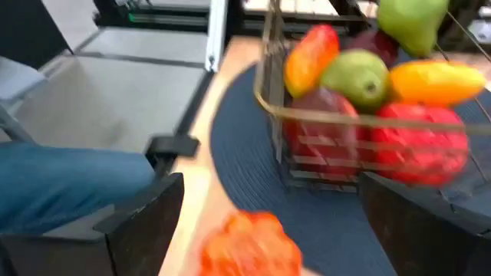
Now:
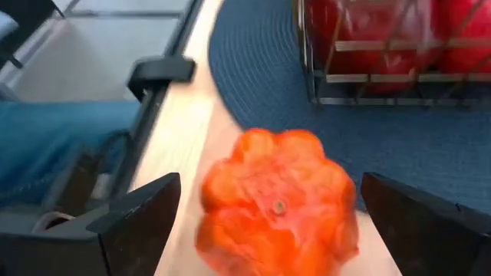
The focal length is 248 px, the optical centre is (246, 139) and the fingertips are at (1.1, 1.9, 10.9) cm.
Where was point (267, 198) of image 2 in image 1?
[244, 262]
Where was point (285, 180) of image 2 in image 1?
[256, 250]
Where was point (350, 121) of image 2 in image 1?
[309, 201]
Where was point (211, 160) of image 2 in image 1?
[207, 226]
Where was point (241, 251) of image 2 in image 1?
out of view
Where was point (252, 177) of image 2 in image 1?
[235, 246]
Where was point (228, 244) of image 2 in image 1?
out of view
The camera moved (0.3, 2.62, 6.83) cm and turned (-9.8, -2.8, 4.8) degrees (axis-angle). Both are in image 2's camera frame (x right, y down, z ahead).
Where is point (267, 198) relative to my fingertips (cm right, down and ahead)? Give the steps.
In image 1: (244, 262)
Lens distortion: small, but the parallax is too slight for a reliable depth
Estimated depth: about 9.7 cm
Right of the camera = (x - centre x) * depth / focal length = (267 - 246) * 9.7 / 248 = 0.8 cm
Down from the camera = (y - centre y) * depth / focal length = (198 - 139) * 9.7 / 248 = 2.3 cm
From the fingertips = (right, down, depth) - fingertips = (0.8, 2.3, 9.7) - (1.1, 1.9, 10.9) = (-0.3, 0.4, -1.2) cm
Between the fingers? yes
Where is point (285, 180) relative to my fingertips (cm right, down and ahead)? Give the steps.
In image 1: (256, 250)
Lens distortion: small, but the parallax is too slight for a reliable depth
Estimated depth: about 9.9 cm
Right of the camera = (x - centre x) * depth / focal length = (285 - 246) * 9.9 / 248 = 1.6 cm
Down from the camera = (y - centre y) * depth / focal length = (180 - 139) * 9.9 / 248 = 1.6 cm
From the fingertips = (right, down, depth) - fingertips = (1.6, 1.6, 9.9) - (1.1, 1.9, 10.9) = (0.5, -0.3, -1.0) cm
Between the fingers? yes
